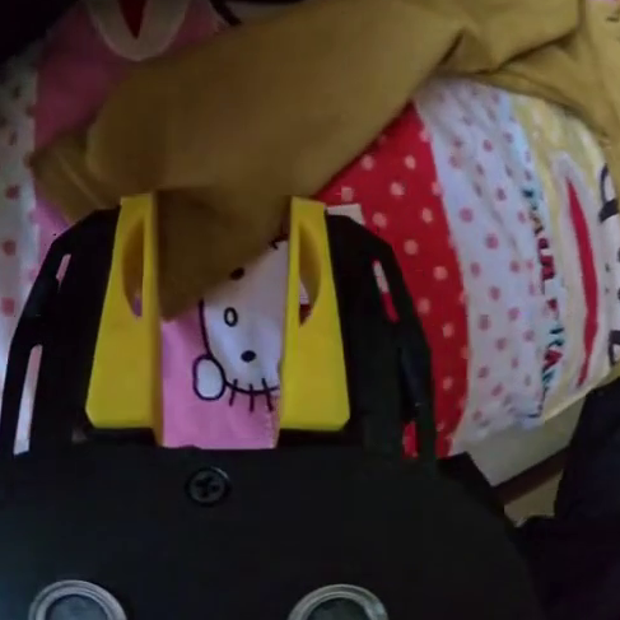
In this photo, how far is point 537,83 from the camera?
29.1cm

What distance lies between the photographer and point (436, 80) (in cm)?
25.6

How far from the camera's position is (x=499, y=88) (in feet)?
0.938

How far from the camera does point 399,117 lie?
24.2 centimetres
